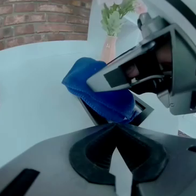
Please give distance of the cloth at [104, 101] from the spot at [124, 57].
=> 0.082 m
Is the spot at [123, 114] or the spot at [177, 73] the nearer one?
=> the spot at [177, 73]
Can you tell me whether the spot at [124, 57] or the cloth at [104, 101] is closer to the camera?
=> the spot at [124, 57]
